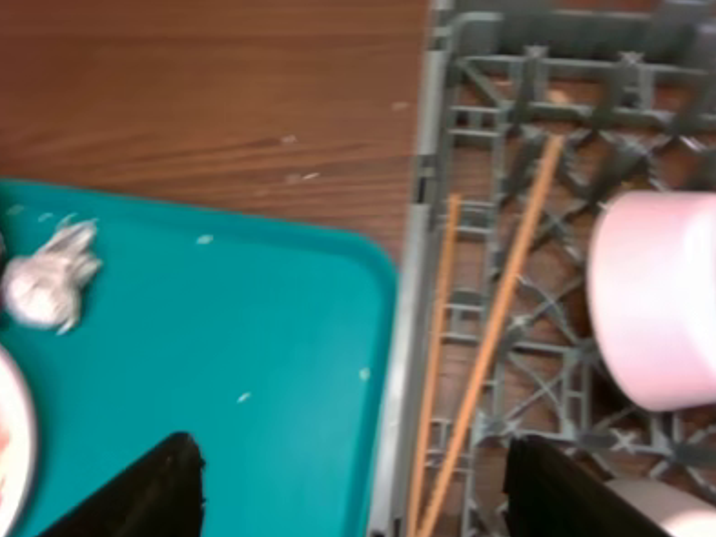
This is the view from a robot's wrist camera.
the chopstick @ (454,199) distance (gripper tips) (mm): 324
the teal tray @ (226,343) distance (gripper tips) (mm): 324
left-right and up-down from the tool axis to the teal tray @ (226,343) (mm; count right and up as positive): [-89, -156]
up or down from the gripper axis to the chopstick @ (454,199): down
